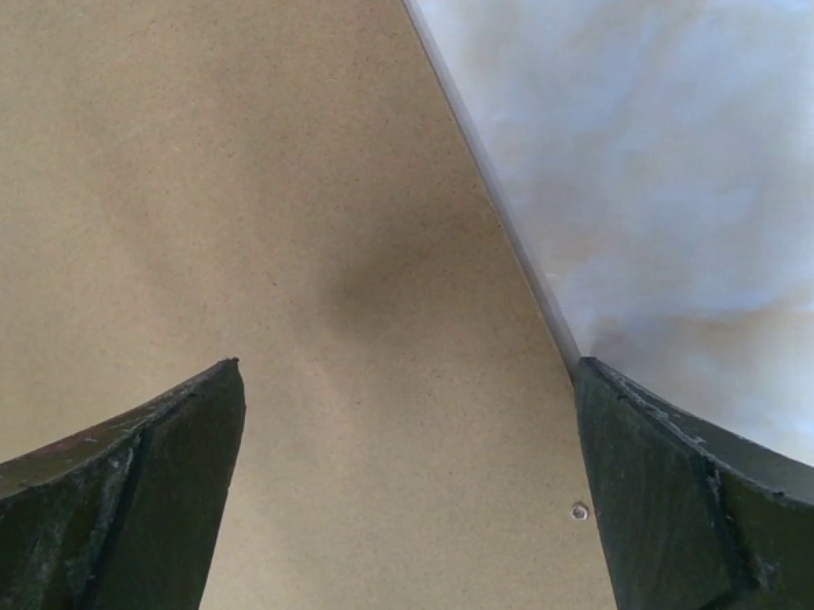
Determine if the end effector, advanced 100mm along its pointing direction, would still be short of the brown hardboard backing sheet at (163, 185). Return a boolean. false
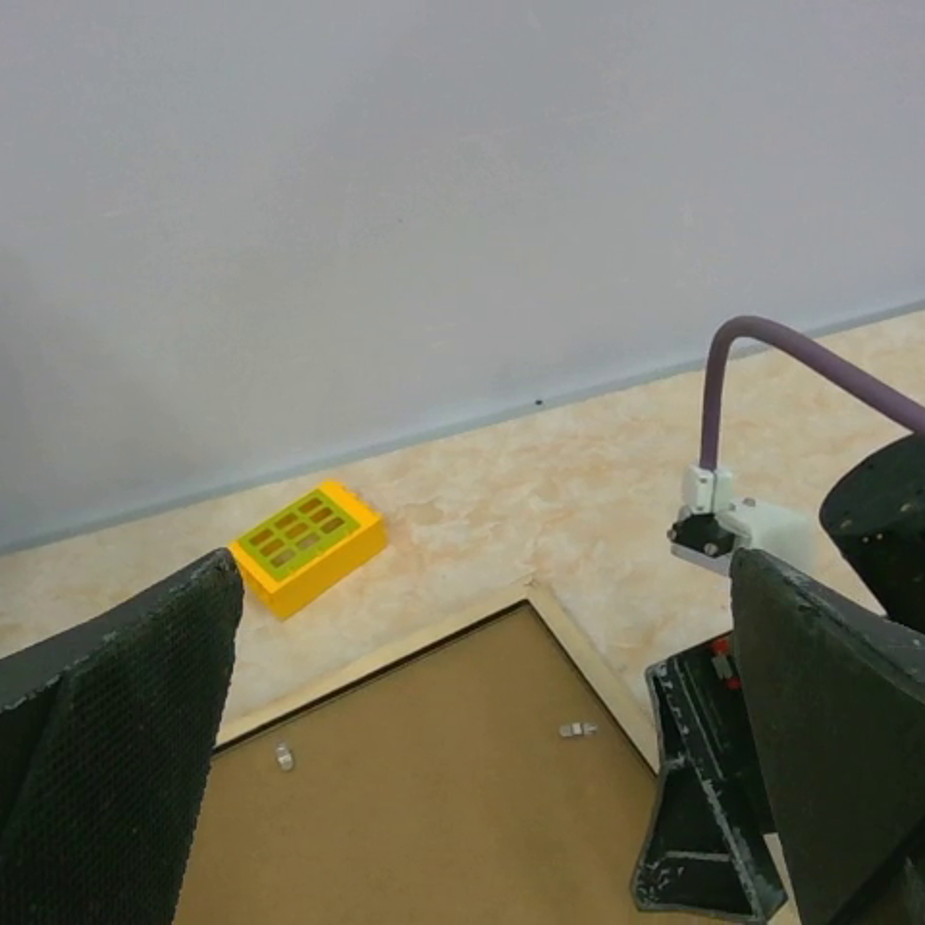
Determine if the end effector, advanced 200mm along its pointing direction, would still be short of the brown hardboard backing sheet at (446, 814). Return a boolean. false
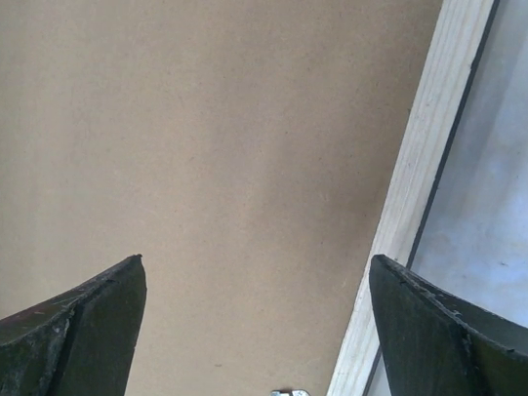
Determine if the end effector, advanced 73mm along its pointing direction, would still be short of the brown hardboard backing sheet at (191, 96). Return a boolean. true
